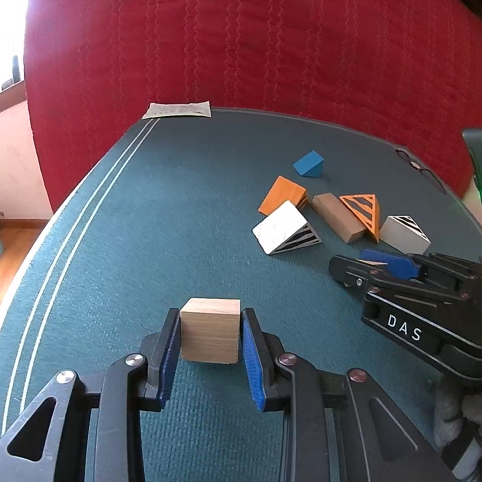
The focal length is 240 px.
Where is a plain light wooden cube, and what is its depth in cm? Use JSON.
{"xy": [208, 322], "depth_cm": 11.3}
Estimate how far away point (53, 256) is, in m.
0.171
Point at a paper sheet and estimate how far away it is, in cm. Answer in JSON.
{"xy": [157, 109], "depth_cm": 45.7}
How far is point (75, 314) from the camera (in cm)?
13.9
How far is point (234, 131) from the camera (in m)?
0.377
